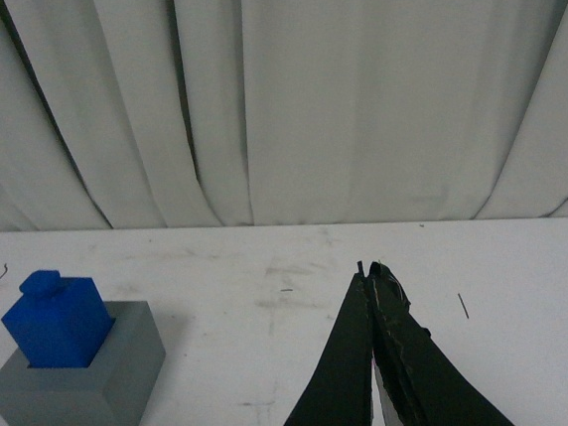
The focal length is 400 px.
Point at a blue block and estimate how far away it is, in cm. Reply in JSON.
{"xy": [56, 321], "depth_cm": 27.7}
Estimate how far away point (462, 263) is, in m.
0.523
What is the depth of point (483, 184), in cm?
54.7
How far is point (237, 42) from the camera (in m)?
0.419
